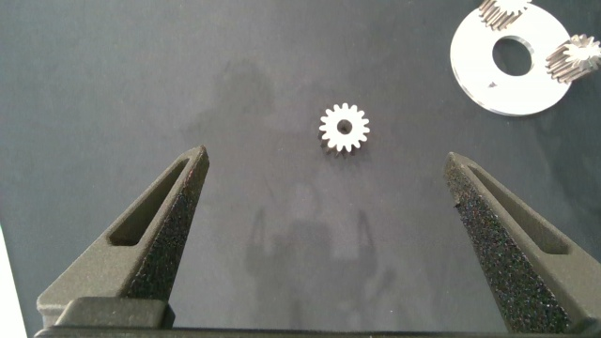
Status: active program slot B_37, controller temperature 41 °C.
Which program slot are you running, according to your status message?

The active program slot is B_37.

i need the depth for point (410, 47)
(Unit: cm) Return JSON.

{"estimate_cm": 35.4}

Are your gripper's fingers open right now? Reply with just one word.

Yes

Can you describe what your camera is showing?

A small metal gear lies on a dark surface between my two open gripper fingers, with a silver ring-shaped plate holding more small gears at the upper right.

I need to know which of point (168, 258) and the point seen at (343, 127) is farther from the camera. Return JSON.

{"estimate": "point seen at (343, 127)"}

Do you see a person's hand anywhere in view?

No, there is no person's hand in view.

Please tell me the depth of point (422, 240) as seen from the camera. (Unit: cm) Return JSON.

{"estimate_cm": 32.0}

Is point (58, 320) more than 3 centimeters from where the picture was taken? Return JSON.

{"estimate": true}

